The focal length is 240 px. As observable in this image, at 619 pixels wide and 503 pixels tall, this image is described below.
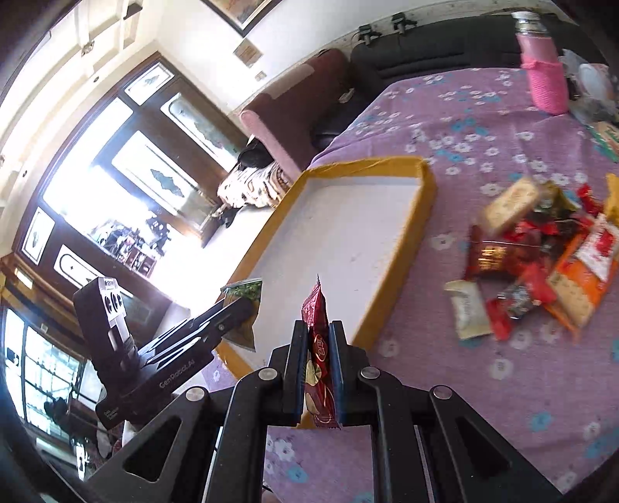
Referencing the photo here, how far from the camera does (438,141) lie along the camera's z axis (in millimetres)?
301

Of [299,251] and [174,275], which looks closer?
[299,251]

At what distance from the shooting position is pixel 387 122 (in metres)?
0.429

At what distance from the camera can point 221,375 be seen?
29.4 centimetres

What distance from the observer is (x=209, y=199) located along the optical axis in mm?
2914

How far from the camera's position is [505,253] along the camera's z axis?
5.85 inches

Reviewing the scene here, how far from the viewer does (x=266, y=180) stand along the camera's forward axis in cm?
173.6

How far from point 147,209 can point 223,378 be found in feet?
10.180

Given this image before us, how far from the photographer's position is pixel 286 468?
0.562 ft

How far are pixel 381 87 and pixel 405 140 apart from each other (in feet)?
4.257

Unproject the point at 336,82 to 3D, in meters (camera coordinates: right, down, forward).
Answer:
(0.146, -1.305, 1.316)

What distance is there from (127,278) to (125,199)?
3.358 feet

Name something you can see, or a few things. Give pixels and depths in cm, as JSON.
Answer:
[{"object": "red snack packet", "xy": [317, 348], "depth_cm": 10.9}, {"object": "purple flowered tablecloth", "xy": [483, 387], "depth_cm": 13.4}]

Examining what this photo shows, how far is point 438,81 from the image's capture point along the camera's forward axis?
1.355 ft

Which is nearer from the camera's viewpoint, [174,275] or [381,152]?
[381,152]

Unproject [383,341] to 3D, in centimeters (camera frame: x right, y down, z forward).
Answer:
(6.4, 7.1, 21.0)

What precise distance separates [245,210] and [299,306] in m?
2.642

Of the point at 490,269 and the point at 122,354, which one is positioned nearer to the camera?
the point at 122,354
